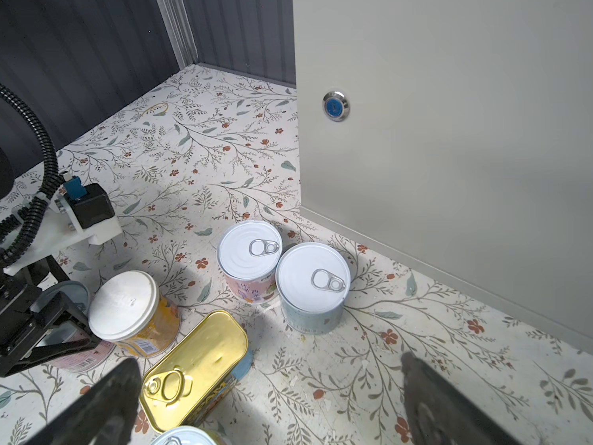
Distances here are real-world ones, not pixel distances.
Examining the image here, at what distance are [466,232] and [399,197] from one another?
65 mm

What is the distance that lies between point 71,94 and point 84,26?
13.7 cm

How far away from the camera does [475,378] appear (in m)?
0.273

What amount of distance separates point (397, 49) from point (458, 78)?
0.044m

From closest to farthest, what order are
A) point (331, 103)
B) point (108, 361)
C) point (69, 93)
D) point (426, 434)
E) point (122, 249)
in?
1. point (426, 434)
2. point (331, 103)
3. point (108, 361)
4. point (122, 249)
5. point (69, 93)

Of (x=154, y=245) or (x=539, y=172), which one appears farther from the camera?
(x=154, y=245)

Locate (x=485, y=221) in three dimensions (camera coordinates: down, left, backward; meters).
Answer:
(-0.001, -0.161, -0.246)

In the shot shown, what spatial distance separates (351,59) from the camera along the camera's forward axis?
21.1 centimetres

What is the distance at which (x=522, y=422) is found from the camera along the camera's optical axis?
0.254 meters

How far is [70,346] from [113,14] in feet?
2.215

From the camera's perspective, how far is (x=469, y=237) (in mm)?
266

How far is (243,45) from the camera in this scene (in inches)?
25.99

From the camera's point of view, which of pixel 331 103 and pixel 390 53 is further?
pixel 331 103

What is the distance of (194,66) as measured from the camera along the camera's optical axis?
714mm

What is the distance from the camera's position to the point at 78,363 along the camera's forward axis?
25.5cm

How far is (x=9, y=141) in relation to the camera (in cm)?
48.7

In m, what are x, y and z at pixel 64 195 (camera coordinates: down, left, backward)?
(-0.021, 0.200, -0.212)

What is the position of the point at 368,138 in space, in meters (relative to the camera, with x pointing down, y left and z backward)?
(-0.072, -0.064, -0.250)

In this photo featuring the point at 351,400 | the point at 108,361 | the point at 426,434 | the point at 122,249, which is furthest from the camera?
the point at 122,249

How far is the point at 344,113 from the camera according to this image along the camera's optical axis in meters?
0.243

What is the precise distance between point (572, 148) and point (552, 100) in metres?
0.033

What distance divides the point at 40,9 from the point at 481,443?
0.786m

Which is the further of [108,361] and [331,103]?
[108,361]
